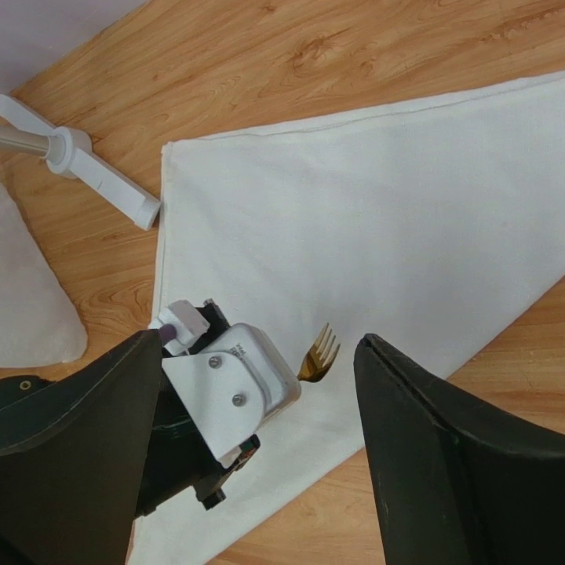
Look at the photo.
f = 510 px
- fingertip-to-textured white cloth near <391, 220> distance: 26.2 centimeters
- sideways alignment to the fork near <321, 354>: right 5.0 centimeters
- the fork near <321, 354> approach depth from the fingertips: 12.5 centimeters
